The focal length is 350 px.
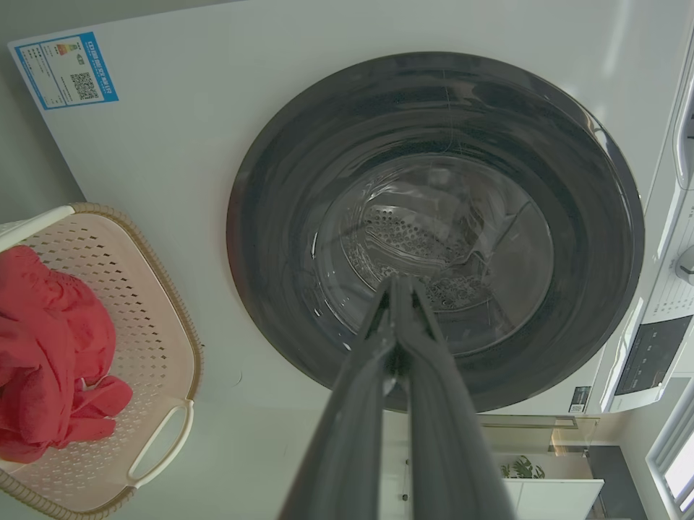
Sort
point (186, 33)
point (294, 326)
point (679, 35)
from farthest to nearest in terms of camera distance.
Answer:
point (294, 326) > point (186, 33) > point (679, 35)

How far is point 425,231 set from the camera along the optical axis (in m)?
0.45

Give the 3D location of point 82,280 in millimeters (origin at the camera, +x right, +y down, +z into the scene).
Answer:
(-319, 26, 462)

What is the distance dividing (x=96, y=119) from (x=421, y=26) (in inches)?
14.26

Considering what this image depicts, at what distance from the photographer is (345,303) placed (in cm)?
51.2

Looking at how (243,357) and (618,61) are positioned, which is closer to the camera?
(618,61)

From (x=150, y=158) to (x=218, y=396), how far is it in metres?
0.40

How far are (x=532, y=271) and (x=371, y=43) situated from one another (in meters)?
0.30

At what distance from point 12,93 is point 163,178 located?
201 mm

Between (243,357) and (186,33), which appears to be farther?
(243,357)

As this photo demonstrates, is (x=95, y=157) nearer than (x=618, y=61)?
No

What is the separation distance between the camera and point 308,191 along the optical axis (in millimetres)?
412

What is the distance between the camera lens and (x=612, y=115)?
31.9 cm

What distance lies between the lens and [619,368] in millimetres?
491

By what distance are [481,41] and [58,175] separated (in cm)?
51.9

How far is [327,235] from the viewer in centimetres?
45.7

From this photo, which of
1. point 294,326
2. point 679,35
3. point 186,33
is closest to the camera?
point 679,35

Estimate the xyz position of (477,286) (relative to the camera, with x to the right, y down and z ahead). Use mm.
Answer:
(173, 35, 453)

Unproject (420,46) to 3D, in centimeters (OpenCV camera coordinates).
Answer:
(7.0, -20.5, 33.8)

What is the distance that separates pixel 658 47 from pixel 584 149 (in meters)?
0.11

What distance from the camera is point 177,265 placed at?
0.50m

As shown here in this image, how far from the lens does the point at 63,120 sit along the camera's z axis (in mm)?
430

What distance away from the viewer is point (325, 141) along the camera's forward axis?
37.8cm
